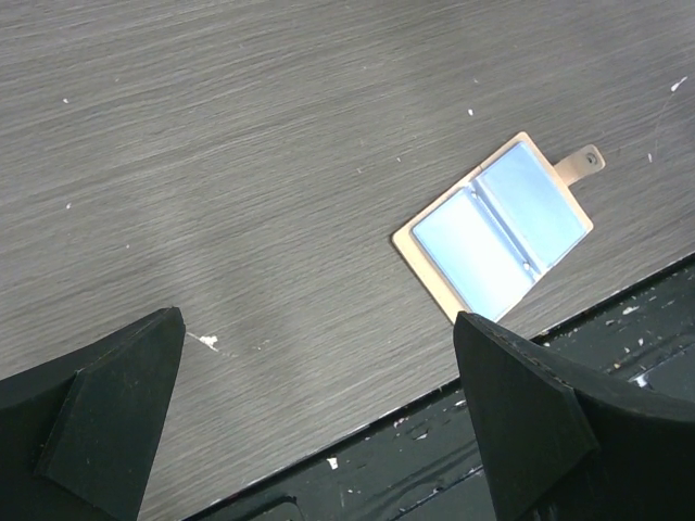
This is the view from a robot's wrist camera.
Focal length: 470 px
Calculate the distance from point (10, 189) to point (484, 191).
A) 34 cm B) 11 cm C) 19 cm D) 6 cm
A)
how far away is point (343, 392) from the camera in this shot
A) 33 cm B) 12 cm C) 7 cm D) 20 cm
A)
Looking from the camera, how much further away is point (484, 191) than point (54, 213)?
A) 4 cm B) 8 cm C) 1 cm D) 2 cm
B)
Depth estimate for point (288, 394), please.
A) 16 cm B) 32 cm C) 8 cm
B)
Estimate how far from the lens point (329, 45) is.
A) 37 cm B) 133 cm C) 70 cm
A)
How far is point (54, 139) to point (54, 213)?
A) 9 cm B) 5 cm
B)
